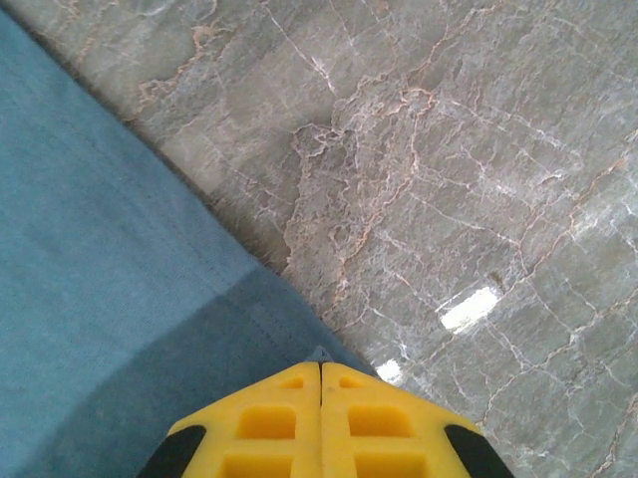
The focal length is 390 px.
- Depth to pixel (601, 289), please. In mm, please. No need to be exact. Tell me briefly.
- Maybe 139 mm.
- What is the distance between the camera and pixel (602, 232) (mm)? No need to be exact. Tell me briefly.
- Looks like 135 mm.
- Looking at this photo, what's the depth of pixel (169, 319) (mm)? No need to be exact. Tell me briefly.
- Maybe 131 mm.
